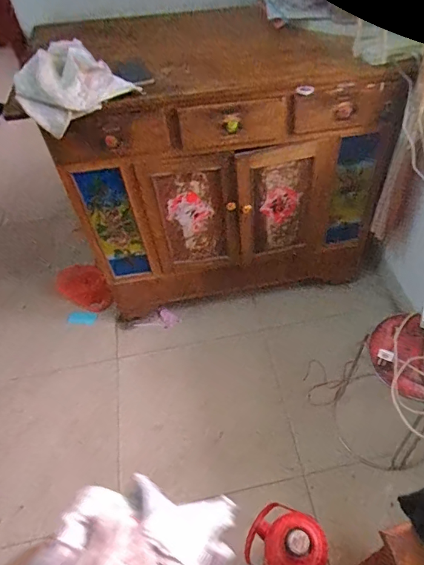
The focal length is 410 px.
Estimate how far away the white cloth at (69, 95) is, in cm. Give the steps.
Opposite edges: (14, 77), (141, 92)
Physical span ≈ 33.6 cm
Apparent span = √((141 - 14)² + (92 - 77)²) = 128 px
Distance = focal length · physical span / apparent span = 410 · 33.6 / 128 = 107.6 cm
